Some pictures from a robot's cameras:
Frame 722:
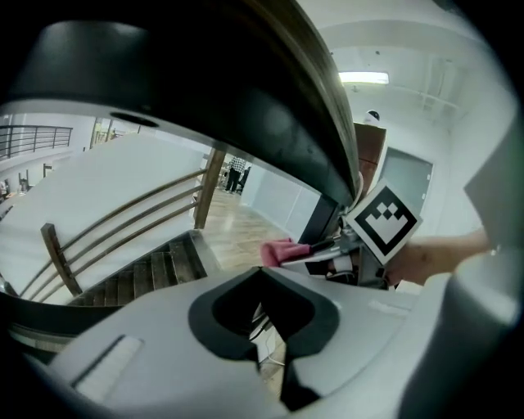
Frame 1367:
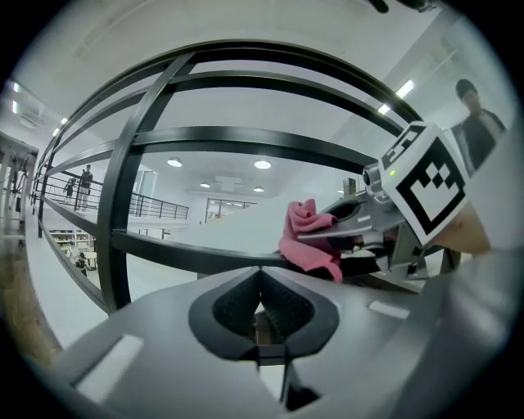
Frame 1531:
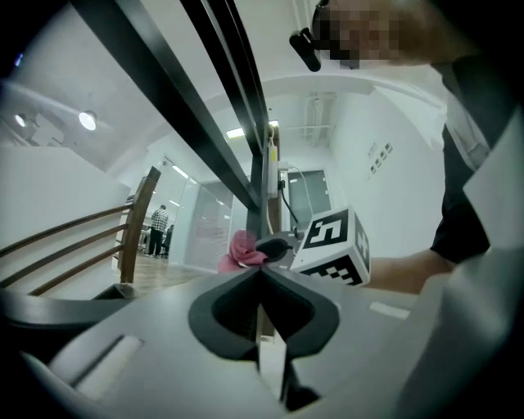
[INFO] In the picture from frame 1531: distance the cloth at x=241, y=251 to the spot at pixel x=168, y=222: 4.39 meters
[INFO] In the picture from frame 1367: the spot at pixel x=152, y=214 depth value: 4.41 meters
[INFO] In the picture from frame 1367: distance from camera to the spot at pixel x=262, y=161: 3.44 meters
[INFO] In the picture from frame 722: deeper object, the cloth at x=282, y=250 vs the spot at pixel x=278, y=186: the spot at pixel x=278, y=186
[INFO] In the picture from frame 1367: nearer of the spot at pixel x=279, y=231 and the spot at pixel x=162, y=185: the spot at pixel x=279, y=231
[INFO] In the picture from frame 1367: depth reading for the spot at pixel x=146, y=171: 4.41 meters
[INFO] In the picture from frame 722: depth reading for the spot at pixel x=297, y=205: 2.55 meters
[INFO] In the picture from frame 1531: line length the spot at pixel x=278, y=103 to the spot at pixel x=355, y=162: 1.98 meters
